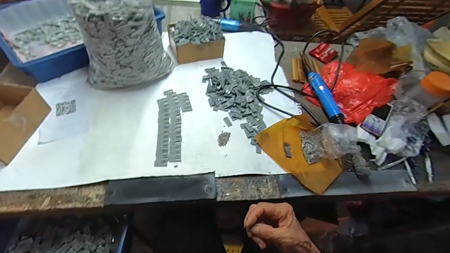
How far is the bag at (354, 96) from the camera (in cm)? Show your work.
Edges: (320, 72), (392, 95)
Physical size ≈ 22.0 cm
Apparent size = √((392 − 320)² + (95 − 72)²) = 76 px
Focal length ≈ 220 px
Distance from the camera = focal length × physical size ÷ apparent size = 220 × 22.0 ÷ 76 = 63.7 cm
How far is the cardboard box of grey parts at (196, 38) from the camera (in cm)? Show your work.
Edges: (169, 44), (223, 35)
Physical size ≈ 17.7 cm
Apparent size = √((223 − 169)² + (44 − 35)²) = 55 px
Distance from the camera = focal length × physical size ÷ apparent size = 220 × 17.7 ÷ 55 = 70.8 cm
